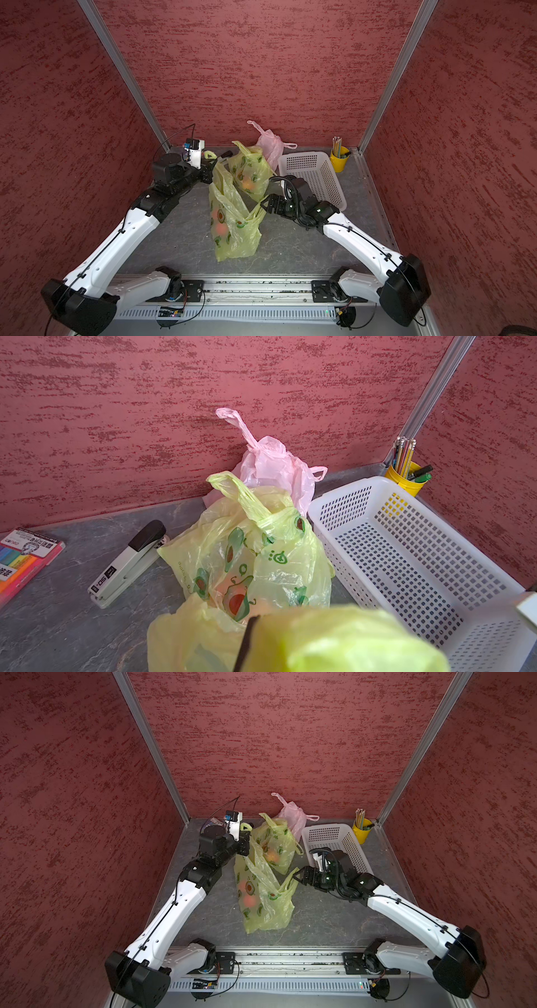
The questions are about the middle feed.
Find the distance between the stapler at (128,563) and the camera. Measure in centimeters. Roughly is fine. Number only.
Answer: 40
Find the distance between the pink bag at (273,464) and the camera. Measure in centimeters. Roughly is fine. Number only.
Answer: 44
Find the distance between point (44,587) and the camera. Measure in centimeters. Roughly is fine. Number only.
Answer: 39
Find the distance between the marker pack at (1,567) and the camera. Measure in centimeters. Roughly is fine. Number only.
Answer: 39
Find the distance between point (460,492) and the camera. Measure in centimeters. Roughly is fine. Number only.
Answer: 71
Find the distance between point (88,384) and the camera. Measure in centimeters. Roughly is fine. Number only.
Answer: 35
